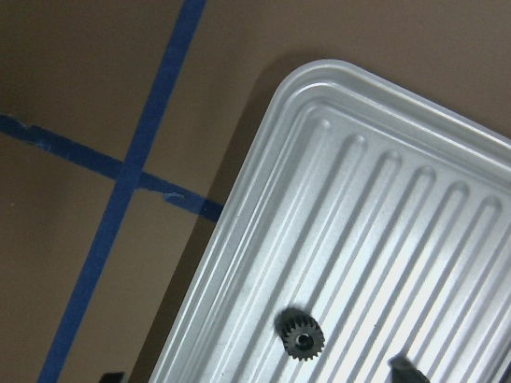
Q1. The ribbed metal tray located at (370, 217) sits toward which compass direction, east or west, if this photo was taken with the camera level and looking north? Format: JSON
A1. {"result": "east"}

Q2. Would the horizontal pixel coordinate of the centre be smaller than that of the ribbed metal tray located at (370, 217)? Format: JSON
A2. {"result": "yes"}

